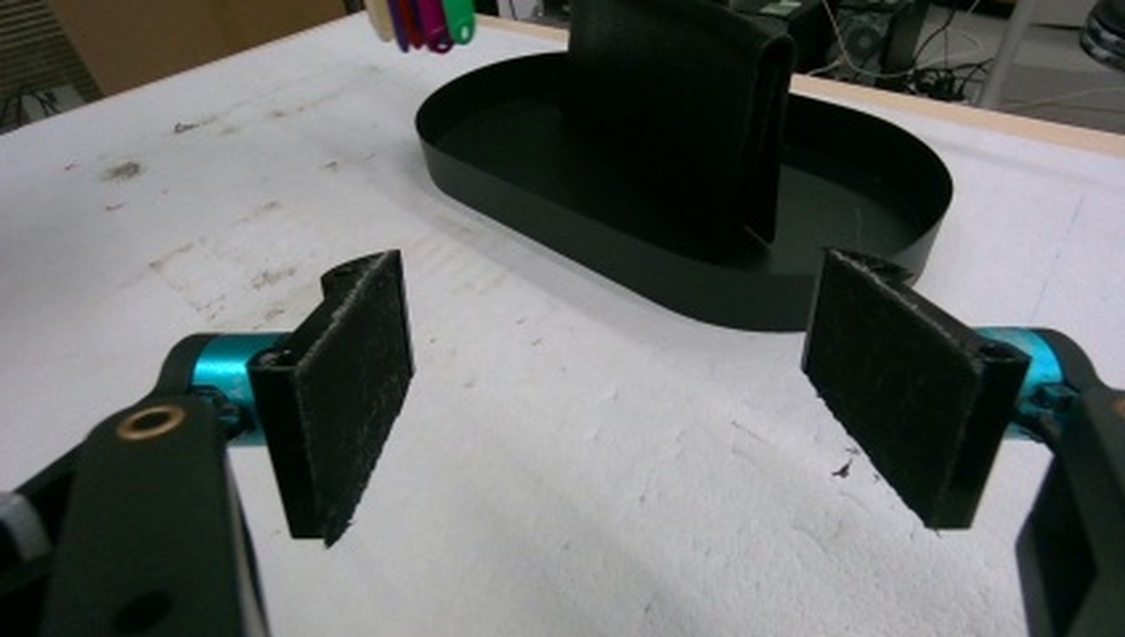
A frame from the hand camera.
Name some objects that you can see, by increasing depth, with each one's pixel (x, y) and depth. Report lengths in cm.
black leather wallet: [685, 99]; 25.0 cm
black oval tray: [497, 139]; 37.6 cm

